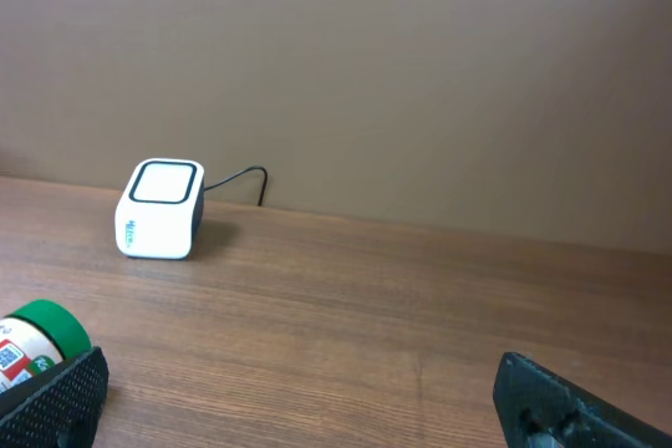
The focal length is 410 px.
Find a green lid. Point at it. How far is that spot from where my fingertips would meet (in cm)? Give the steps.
Where the fingertips would meet: at (300, 371), depth ≈ 9.5 cm
Green lid: at (44, 312), depth ≈ 28.7 cm
Ahead = object depth - fingertip depth = 28.7 - 9.5 = 19.2 cm
Right of the fingertips ≈ -18.4 cm
Down from the fingertips ≈ 3.0 cm
Straight-line distance = sqrt(ahead^2 + right^2 + down^2) = sqrt(19.2^2 + (-18.4)^2 + 3.0^2) = 26.8 cm
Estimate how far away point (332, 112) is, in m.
0.570
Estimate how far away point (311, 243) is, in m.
0.548
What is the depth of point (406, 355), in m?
0.369
